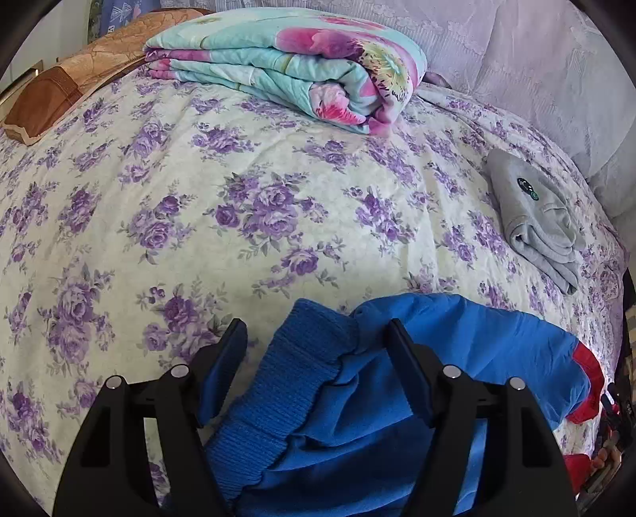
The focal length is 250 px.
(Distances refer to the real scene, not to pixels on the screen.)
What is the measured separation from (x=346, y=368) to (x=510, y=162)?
1.446 ft

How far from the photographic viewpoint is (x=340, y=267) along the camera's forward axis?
153mm

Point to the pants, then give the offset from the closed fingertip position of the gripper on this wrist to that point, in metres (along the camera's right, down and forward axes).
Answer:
(358, 418), offset (0.019, 0.035, -0.039)

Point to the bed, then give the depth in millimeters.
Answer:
(238,222), 154 millimeters

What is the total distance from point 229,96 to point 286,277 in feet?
0.82

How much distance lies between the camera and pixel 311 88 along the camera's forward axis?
0.729ft

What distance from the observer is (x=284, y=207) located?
0.17 meters

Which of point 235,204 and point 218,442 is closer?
point 218,442

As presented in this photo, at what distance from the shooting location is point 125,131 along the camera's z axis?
175 mm

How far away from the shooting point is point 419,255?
189 mm

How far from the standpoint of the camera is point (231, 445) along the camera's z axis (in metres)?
0.07

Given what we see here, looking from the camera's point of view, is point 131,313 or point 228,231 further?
point 228,231

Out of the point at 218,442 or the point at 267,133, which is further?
the point at 267,133

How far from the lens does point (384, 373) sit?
10.6cm

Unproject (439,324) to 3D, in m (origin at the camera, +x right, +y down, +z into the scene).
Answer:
(0.076, 0.039, 0.133)

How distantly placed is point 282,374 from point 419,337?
8.4cm

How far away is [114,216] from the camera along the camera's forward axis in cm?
13.1

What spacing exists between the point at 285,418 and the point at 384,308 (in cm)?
6.8

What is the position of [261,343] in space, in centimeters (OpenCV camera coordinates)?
(-2.8, 4.2, 12.0)
